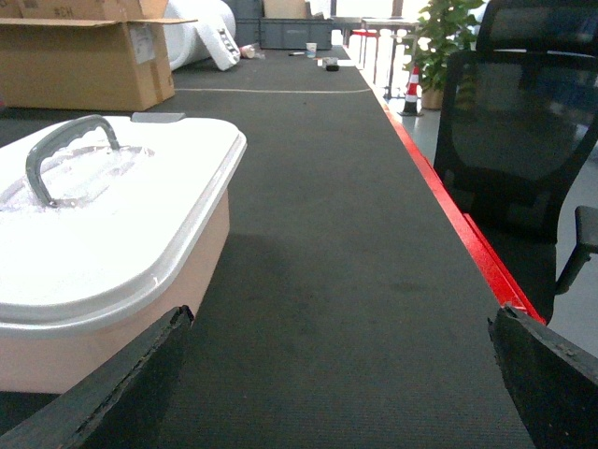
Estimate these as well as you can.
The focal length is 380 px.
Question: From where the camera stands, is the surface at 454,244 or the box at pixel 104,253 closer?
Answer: The nearer one is the box at pixel 104,253.

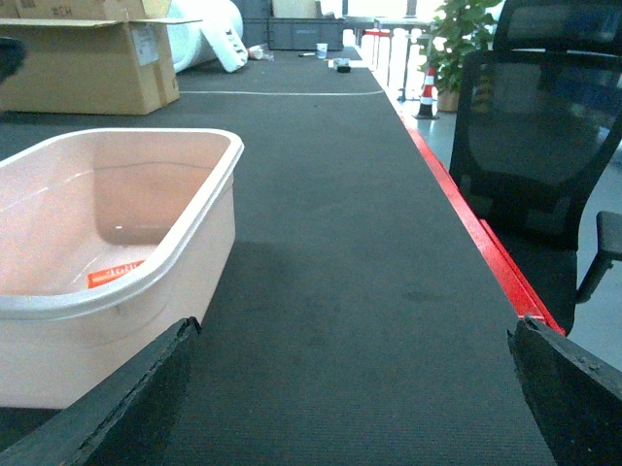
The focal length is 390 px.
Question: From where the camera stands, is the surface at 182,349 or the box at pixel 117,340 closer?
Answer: The nearer one is the surface at 182,349.

